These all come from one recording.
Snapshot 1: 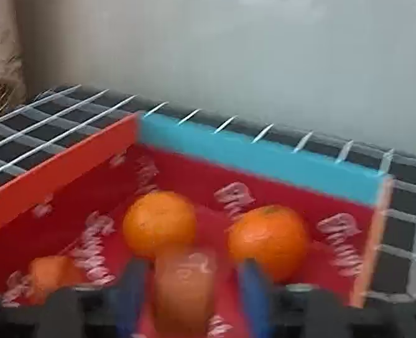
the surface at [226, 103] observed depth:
510 mm.
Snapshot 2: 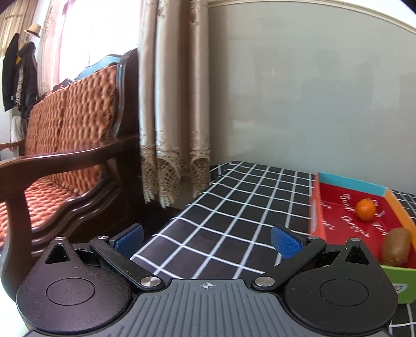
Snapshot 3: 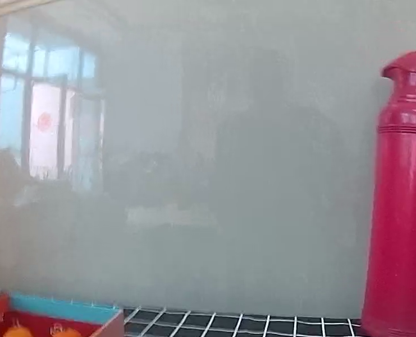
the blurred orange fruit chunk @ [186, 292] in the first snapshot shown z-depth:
120 mm.
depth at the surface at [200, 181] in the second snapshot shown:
602 mm.
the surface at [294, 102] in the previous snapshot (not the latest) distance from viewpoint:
479 mm.
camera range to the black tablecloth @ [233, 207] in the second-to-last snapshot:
325 mm.
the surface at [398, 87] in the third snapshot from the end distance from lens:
419 mm.
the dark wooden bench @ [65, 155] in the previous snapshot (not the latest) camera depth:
368 mm.
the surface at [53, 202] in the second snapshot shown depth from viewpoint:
576 mm.
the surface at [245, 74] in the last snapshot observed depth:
630 mm.
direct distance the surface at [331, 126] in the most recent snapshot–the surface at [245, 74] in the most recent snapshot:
150 mm.
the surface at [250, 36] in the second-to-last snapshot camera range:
460 mm.
